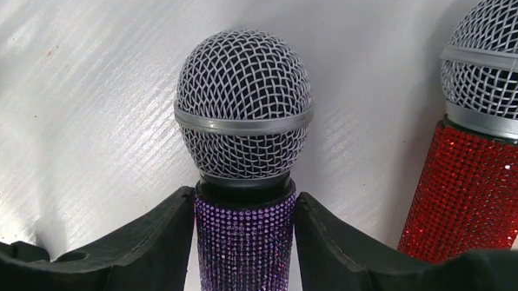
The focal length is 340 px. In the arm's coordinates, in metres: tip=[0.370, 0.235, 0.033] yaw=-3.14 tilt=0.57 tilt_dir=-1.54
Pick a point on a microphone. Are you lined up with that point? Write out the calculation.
Microphone: at (468, 204)
Going straight down, the gripper lands at: (242, 197)
Error right in the picture ≈ 0.084 m
Error up in the picture ≈ 0.009 m, after correcting for the viewing angle (in raw pixels, the point is below the landing spot)
Picture right, in the arm's axes = (cos(yaw), sin(yaw)) = (cos(-3.14), sin(-3.14)) = (-1.000, -0.002)
Picture up, in the arm's axes = (-sin(yaw), cos(yaw)) = (0.002, -1.000)
Move = error right × picture right + error up × picture up = 0.084 × (-1.000, -0.002) + 0.009 × (0.002, -1.000) = (-0.084, -0.009) m
Target = tip + move = (0.370, 0.235) + (-0.084, -0.009) = (0.286, 0.226) m
Length of the move = √((-0.084)² + (-0.009)²) = 0.084 m
Lined up (within 0.02 m)? 0.084 ≥ 0.02, so no
